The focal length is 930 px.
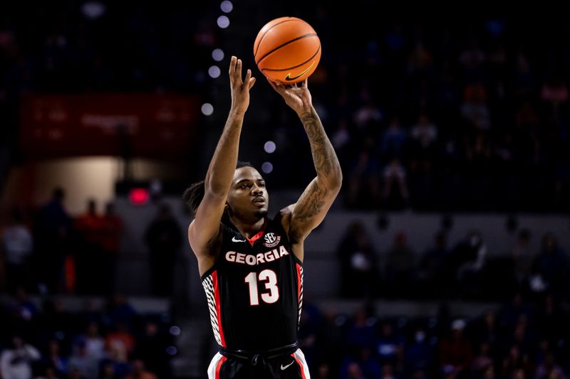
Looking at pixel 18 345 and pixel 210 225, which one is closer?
pixel 210 225

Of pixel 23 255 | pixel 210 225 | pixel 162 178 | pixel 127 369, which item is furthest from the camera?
pixel 162 178

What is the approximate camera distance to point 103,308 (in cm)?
1480

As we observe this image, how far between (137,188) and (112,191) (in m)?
2.59

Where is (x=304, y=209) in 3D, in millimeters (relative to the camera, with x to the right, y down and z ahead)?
(129, 131, 6137)

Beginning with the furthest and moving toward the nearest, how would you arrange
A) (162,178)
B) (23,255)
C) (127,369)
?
(162,178)
(23,255)
(127,369)

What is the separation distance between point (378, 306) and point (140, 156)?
5964 mm

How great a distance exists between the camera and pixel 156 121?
18438 mm

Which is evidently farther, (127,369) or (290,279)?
(127,369)

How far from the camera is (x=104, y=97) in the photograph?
60.2 ft

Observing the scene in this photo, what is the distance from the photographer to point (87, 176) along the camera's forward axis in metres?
19.5

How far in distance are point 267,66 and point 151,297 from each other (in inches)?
403

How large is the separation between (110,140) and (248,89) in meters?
13.5

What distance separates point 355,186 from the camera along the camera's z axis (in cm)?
1650

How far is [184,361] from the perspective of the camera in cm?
1485

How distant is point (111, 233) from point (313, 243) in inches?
140

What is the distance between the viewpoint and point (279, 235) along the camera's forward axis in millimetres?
6098

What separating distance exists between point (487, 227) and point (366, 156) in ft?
8.28

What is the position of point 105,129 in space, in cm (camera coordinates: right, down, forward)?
(-358, -120, 1855)

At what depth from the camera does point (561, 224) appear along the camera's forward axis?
16.6 meters

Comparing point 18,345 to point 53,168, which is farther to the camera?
point 53,168

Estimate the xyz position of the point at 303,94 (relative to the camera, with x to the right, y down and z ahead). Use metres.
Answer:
(0.12, -0.61, 6.02)

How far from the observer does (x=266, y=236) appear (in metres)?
6.05
